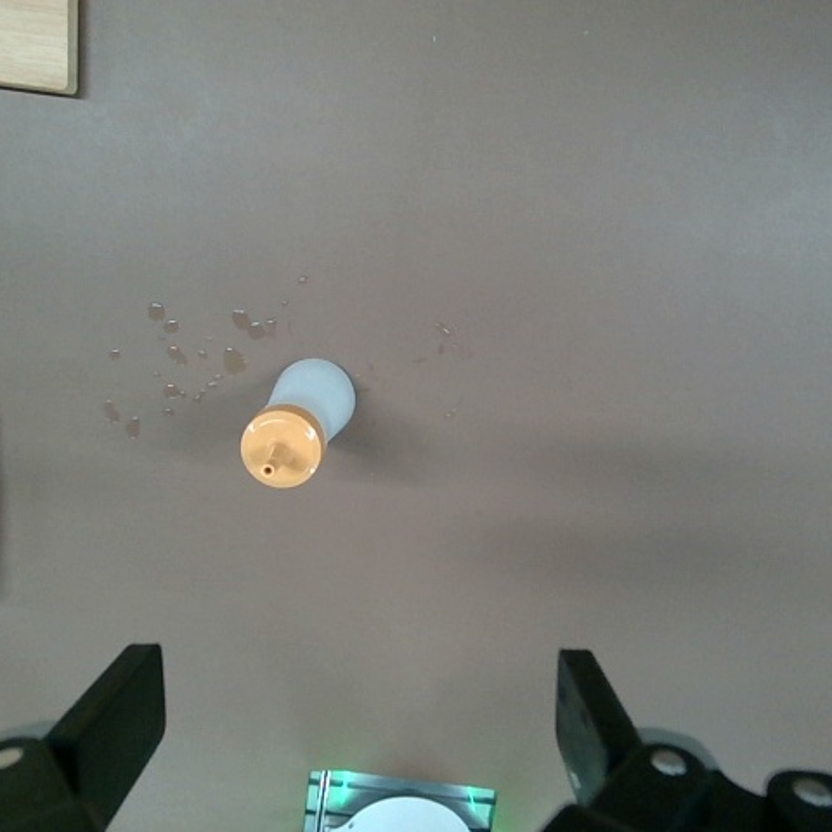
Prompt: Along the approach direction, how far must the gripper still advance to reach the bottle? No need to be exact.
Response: 32 cm.

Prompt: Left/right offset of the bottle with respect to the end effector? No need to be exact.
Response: Left 6 cm.

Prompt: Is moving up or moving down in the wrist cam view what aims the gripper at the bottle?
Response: Up.

